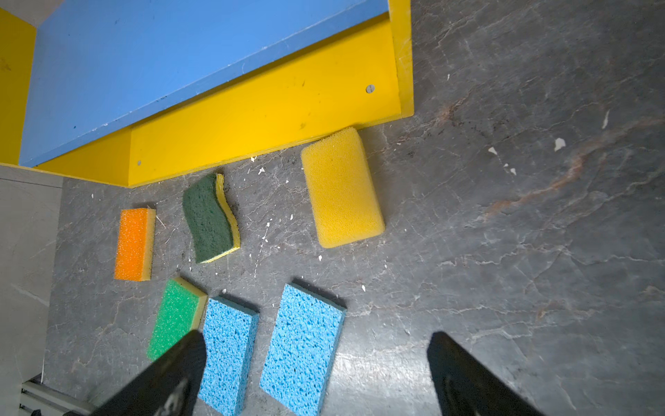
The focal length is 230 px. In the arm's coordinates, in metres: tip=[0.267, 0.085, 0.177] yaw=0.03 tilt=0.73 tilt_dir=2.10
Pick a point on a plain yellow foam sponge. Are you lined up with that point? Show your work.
Plain yellow foam sponge: at (343, 195)
Going straight down, the gripper lands at: (384, 285)
Offset right in the image ≈ -0.035 m
Offset up in the image ≈ 0.088 m
Image right, in the arm's axes = (cos(yaw), sin(yaw)) = (cos(0.03), sin(0.03)) = (1.000, 0.030)
Image up, in the arm's axes = (-sin(yaw), cos(yaw)) = (-0.030, 1.000)
Move = offset right * image right + offset up * image up = -0.035 * (1.000, 0.030) + 0.088 * (-0.030, 1.000) = (-0.038, 0.087) m
New position = tip + move = (0.267, 0.085) + (-0.038, 0.087) = (0.229, 0.172) m
Distance to move = sqrt((-0.038)^2 + 0.087^2) = 0.095 m
Lined up (within 0.02 m)? 0.095 >= 0.02, so no
